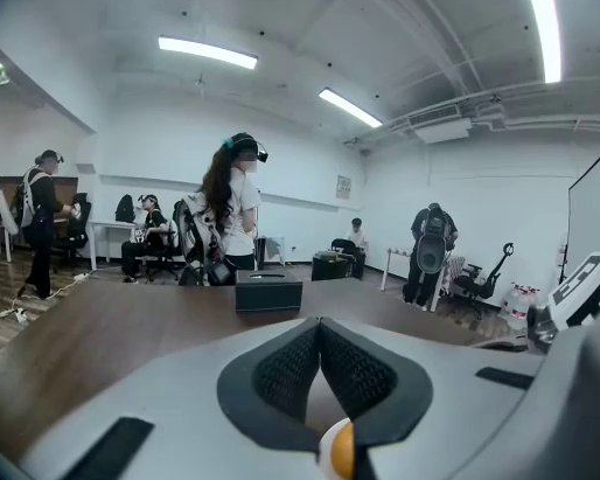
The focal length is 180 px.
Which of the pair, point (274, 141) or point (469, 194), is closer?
point (469, 194)

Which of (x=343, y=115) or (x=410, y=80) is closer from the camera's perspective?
(x=410, y=80)

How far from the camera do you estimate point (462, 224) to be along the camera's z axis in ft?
8.477

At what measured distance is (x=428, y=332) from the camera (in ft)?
1.593

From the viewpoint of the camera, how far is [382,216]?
421.9cm

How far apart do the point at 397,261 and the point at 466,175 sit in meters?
2.398

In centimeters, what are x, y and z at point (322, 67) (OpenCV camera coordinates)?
(31.0, -284.5, 215.6)

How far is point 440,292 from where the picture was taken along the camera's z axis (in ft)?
7.934

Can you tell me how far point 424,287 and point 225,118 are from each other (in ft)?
15.247

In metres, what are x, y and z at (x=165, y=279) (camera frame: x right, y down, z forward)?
(-2.065, 0.623, 2.385)

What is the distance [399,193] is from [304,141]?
2.614 m

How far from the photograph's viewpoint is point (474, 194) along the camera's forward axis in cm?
234.3

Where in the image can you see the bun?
(341,450)

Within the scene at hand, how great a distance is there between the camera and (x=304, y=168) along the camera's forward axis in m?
3.949

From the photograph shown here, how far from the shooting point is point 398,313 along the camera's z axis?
63.5cm

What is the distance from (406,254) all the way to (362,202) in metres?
2.558

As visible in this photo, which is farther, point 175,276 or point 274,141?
point 274,141

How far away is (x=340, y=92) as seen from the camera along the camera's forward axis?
270.2cm
